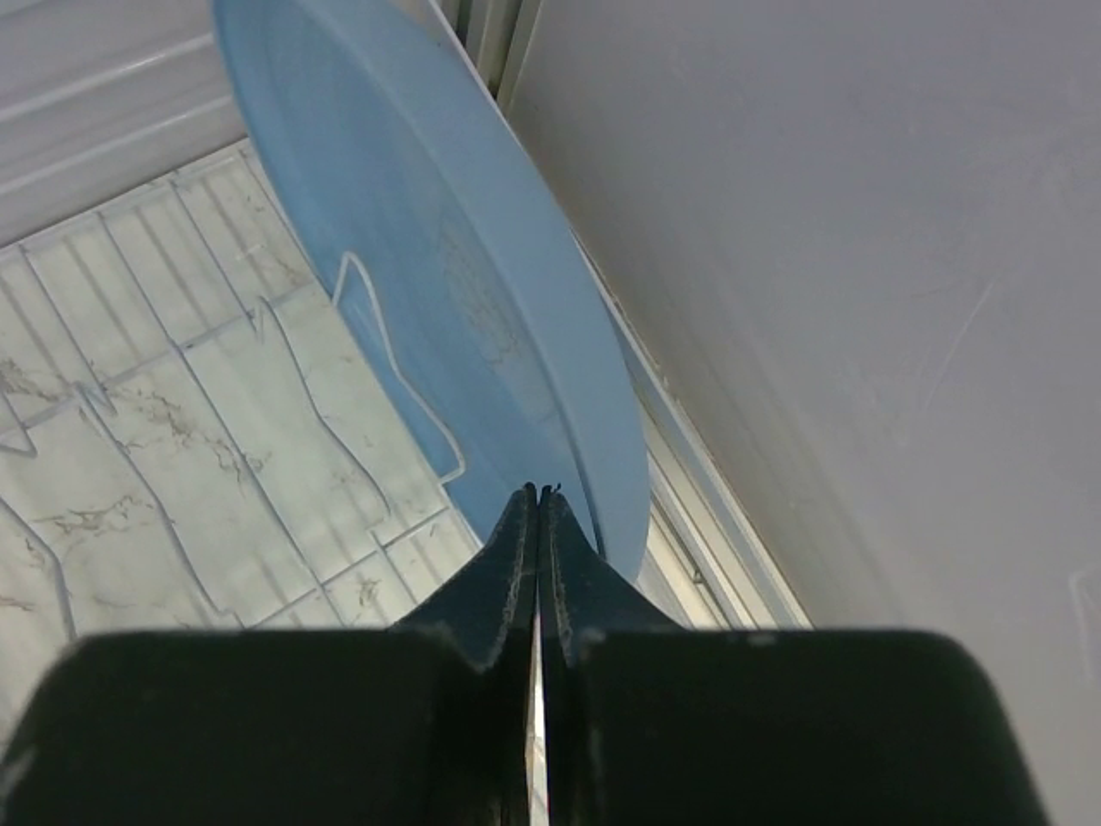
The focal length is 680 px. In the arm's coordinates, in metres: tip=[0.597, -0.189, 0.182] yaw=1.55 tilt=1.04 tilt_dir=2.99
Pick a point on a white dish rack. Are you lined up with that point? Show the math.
White dish rack: pixel (155, 396)
Where the gripper would land, going straight down: (538, 508)
Offset right in the picture ~ -0.129 m
Offset up in the picture ~ 0.050 m
Picture right, in the arm's axes = (cos(yaw), sin(yaw)) = (cos(1.55), sin(1.55)) = (0.021, 1.000)
Picture up, in the arm's axes = (-sin(yaw), cos(yaw)) = (-1.000, 0.021)
Move = offset right * picture right + offset up * picture up = -0.129 * (0.021, 1.000) + 0.050 * (-1.000, 0.021) = (-0.053, -0.128) m
New position = tip + move = (0.597, -0.189) + (-0.053, -0.128) = (0.544, -0.317) m
Distance to move = sqrt((-0.053)**2 + (-0.128)**2) = 0.139 m
Lined up (within 0.02 m)? 0.139 >= 0.02, so no
